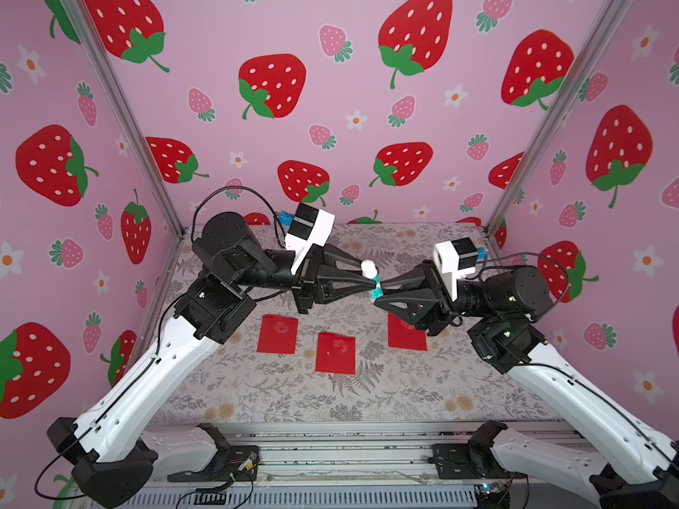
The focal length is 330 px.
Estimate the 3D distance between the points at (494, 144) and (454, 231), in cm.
33.5
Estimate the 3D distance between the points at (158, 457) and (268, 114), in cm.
85.2
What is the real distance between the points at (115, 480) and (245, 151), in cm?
88.3
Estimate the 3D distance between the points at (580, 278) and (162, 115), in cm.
121.1
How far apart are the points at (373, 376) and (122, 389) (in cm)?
64.3
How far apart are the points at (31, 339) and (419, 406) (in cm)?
87.0
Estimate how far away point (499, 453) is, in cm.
62.2
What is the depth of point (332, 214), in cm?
38.5
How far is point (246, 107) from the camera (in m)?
0.931
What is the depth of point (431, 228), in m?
1.253
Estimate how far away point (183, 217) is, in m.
1.234
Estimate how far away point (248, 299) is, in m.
0.442
